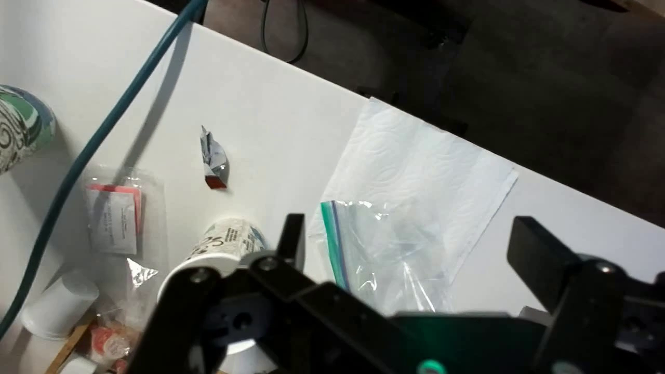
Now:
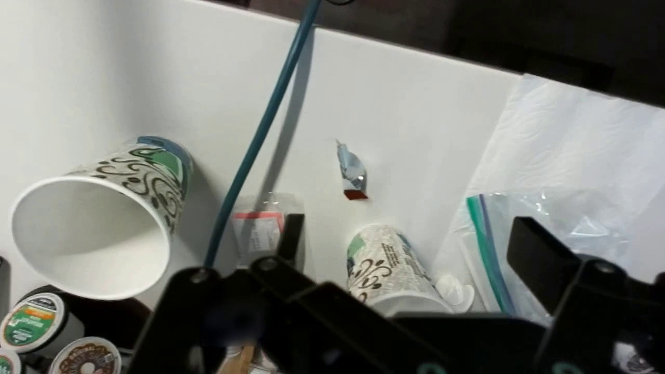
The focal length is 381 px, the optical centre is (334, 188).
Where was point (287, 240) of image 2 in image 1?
on the gripper
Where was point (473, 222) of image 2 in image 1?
[325, 227]
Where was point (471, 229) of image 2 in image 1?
[324, 235]
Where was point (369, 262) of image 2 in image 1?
[209, 238]
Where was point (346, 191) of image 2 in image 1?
[207, 178]
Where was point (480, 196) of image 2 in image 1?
[332, 203]
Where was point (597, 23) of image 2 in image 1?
[498, 120]
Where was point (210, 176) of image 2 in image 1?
[71, 140]
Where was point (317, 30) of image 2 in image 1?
[194, 25]
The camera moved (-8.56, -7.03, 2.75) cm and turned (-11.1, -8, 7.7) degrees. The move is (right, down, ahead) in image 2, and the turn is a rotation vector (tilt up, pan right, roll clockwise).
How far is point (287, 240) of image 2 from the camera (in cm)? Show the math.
Match in image 1: it moves with the camera, so can't triangulate
Depth ≈ 13.2 cm
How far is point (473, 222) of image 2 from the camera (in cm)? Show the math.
Match in image 1: (325, 227)
Lens distortion: small
Without the rotation = (325, 227) rotated by (11.1, 8, -7.7) degrees = (379, 150)
Disparity in x = 379 - 473 = -94 px
Pixels from centre = 379 - 334 = 45 px
Depth = (focal length × move right - pixels from centre × move ahead) / disparity = (381 × (-8.56) - 45 × 2.75) / (-94) = (-3261.36 - 123.75) / (-94) = -3385.11 / (-94) = 36.0 cm
